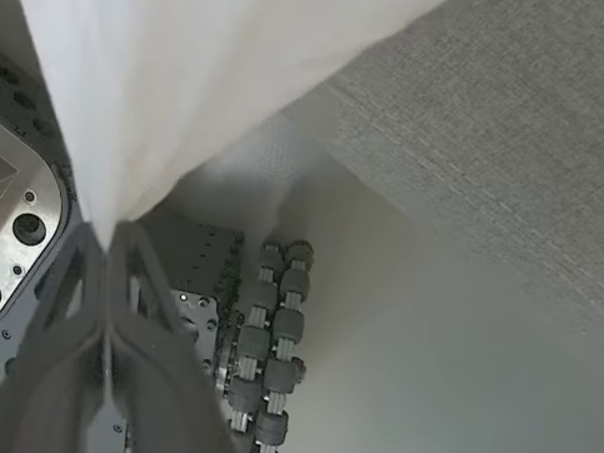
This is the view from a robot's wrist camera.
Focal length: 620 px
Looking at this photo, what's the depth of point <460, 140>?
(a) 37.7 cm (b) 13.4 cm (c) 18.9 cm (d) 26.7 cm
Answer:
c
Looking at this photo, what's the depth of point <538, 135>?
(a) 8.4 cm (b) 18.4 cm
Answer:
b
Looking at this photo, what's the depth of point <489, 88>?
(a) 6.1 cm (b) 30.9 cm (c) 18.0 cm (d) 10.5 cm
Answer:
c
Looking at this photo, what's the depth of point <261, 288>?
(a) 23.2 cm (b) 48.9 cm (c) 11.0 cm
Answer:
b
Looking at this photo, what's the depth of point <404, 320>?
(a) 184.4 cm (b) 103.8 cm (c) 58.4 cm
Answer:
c
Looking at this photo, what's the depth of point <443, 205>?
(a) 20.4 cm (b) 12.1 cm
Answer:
a
